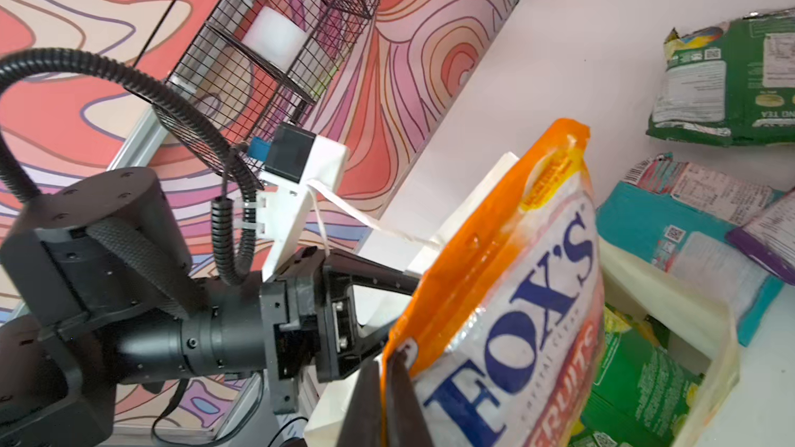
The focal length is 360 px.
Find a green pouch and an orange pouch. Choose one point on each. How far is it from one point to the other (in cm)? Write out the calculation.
Green pouch: at (745, 88), depth ≈ 35.2 cm
Orange pouch: at (490, 309), depth ≈ 9.6 cm
Difference in the image plane ≈ 35.0 cm
Depth difference = 35.2 − 9.6 = 25.6 cm
Total distance = √(difference in the image plane² + depth difference²) = √(35.0² + 25.6²) = 43.4 cm
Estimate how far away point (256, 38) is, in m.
0.396
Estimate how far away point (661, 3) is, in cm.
48.4
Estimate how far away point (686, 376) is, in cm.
28.2
